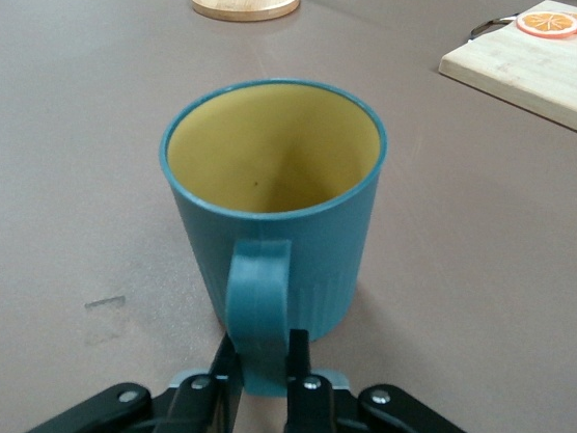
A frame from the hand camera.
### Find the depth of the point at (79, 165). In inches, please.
The range from the camera to the point at (79, 165) is 11 inches.

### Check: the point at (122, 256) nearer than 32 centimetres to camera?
Yes

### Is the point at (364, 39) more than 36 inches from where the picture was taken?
No

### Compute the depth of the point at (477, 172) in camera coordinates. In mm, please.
From the viewpoint of this photo, the point at (477, 172) is 285 millimetres away.

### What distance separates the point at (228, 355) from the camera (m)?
The camera sees the point at (228, 355) at a depth of 0.14 metres.

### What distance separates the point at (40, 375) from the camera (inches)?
The distance from the camera to the point at (40, 375) is 7 inches.

